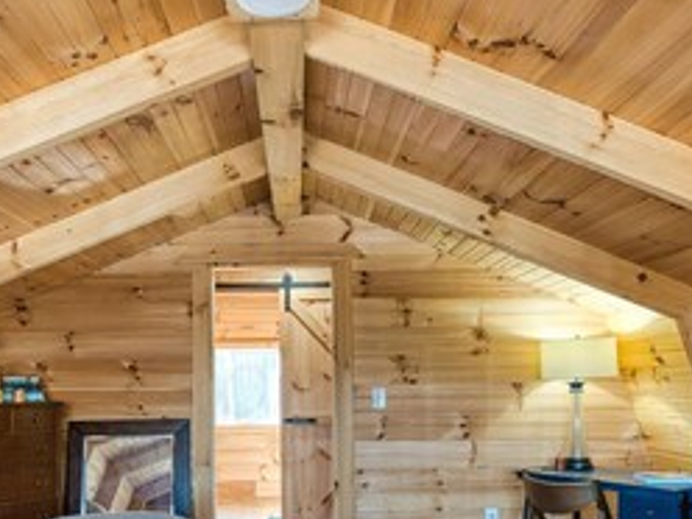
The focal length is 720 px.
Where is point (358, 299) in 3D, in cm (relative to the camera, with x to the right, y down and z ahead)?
(6, 29, 464)

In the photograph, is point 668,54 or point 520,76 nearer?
point 668,54

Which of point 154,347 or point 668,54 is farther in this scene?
point 154,347

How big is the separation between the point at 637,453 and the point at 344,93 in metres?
3.10

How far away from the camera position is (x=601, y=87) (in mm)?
2224

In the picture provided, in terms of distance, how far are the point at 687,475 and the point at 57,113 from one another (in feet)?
11.4

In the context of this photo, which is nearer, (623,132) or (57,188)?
(623,132)

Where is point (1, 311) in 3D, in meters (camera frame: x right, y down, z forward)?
(-2.13, 0.33, 4.33)

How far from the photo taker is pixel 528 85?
235cm

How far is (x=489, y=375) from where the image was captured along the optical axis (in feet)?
15.2

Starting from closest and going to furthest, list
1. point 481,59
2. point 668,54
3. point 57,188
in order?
point 668,54 < point 481,59 < point 57,188

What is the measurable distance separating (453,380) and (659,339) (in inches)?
47.4

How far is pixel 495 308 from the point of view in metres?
4.68

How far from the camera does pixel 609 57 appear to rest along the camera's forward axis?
2.07 meters

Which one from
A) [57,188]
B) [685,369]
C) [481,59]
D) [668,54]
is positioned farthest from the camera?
[685,369]

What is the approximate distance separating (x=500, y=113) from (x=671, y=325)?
2.10m

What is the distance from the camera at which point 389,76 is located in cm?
234

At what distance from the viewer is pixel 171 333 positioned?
4.48 metres

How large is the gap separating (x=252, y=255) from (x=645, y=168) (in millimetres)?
2741

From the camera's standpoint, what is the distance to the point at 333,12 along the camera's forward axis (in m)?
2.30

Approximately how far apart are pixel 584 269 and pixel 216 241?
225 cm

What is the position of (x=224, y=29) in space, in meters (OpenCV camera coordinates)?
(-0.39, -0.69, 2.41)

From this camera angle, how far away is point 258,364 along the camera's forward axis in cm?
769
